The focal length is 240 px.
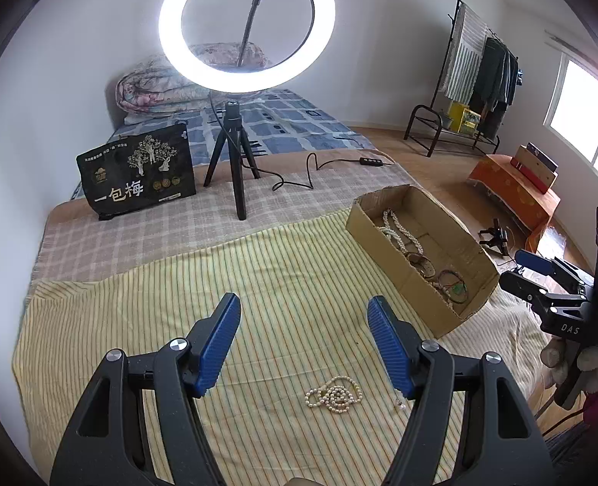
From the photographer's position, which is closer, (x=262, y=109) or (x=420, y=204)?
(x=420, y=204)

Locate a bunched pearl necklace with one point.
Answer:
(334, 396)

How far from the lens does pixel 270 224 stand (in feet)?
1.306

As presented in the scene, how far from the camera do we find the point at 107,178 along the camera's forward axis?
32.1 cm

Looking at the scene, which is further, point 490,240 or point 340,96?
point 340,96

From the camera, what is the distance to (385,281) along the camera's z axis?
0.343 m

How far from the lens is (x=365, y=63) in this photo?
54.75 inches

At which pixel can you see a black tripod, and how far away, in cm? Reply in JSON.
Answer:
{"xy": [236, 157], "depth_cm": 37.2}

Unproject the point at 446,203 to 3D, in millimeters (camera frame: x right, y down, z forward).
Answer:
(869, -231, 1178)

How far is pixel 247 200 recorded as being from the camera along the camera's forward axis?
1.454 feet

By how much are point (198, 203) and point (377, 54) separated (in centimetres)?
187.6

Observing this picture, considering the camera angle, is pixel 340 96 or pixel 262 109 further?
pixel 340 96

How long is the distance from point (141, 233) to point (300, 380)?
34.9cm

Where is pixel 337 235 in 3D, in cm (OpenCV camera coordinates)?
(6.6, -1.3, 40.0)

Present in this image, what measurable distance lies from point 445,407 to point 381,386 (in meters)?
0.238

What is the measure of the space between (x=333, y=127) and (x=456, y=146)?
2.098m

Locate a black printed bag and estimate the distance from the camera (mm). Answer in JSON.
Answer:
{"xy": [141, 172], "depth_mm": 353}

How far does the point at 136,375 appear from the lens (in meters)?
0.059

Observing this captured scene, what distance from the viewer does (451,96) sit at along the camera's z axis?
1379 millimetres

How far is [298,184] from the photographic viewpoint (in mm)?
486

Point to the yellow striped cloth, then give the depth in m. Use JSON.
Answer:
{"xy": [148, 322], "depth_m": 0.251}
